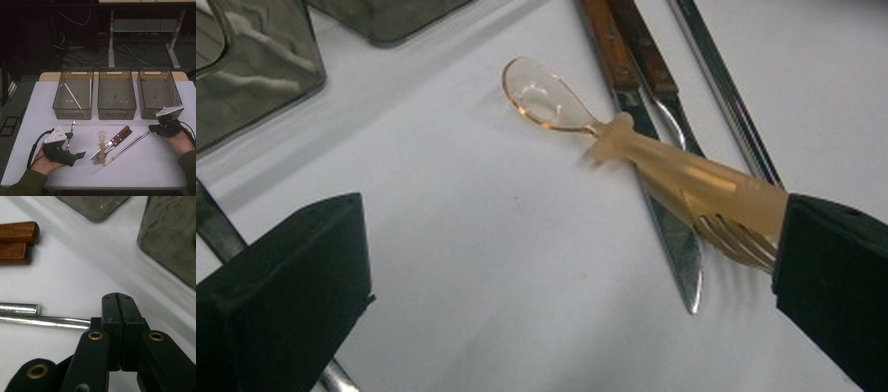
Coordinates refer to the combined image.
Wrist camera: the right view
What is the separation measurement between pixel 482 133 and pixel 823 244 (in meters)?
0.14

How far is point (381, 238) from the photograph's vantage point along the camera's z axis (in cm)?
15.2

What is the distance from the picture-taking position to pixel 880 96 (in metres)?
0.24

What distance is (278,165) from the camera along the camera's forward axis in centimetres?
16.5

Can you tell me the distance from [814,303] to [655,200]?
97 millimetres

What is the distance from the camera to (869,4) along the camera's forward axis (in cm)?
31.1

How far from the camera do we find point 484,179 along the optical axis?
0.569 ft

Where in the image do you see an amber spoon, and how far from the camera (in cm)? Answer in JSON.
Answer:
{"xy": [629, 140], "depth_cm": 18.0}

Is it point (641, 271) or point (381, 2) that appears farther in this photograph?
point (381, 2)

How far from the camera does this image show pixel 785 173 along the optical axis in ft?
0.65

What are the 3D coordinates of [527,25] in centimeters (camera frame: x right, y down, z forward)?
(-0.8, -9.5, 24.2)

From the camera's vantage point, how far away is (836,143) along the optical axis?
0.705 ft

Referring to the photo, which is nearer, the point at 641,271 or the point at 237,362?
the point at 237,362

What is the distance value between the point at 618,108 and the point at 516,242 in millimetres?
85

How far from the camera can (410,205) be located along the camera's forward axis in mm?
162

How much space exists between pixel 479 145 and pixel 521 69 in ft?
0.18

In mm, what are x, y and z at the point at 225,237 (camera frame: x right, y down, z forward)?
(-106, 14, 145)

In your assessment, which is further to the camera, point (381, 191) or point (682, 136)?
point (682, 136)
